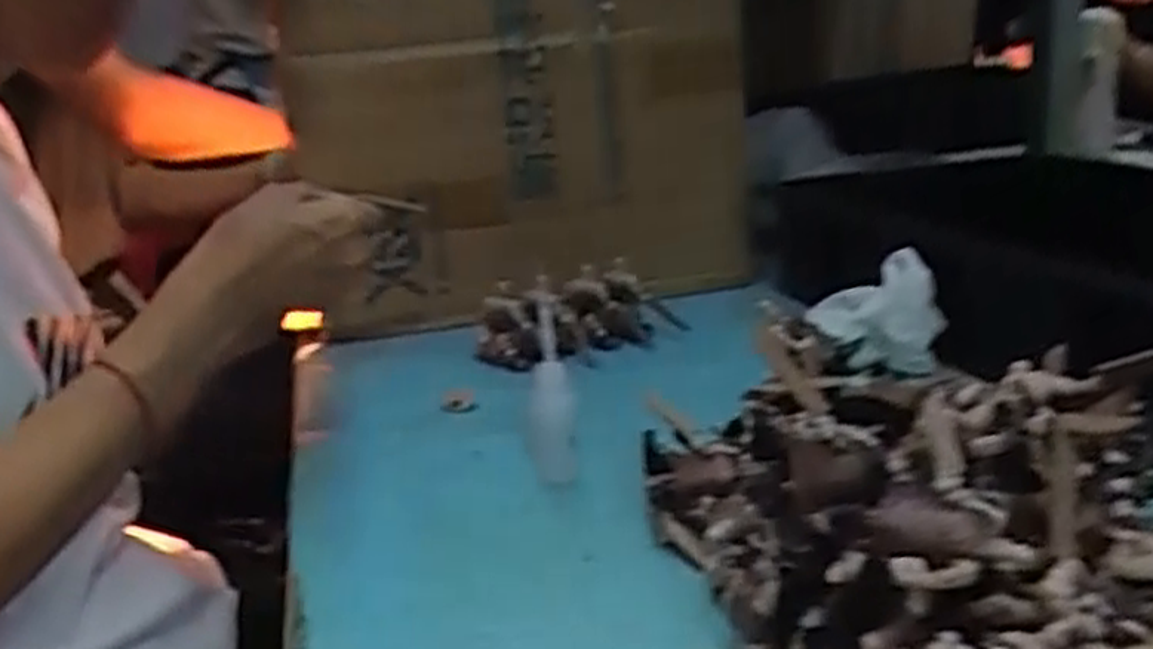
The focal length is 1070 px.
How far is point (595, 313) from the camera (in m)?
0.776
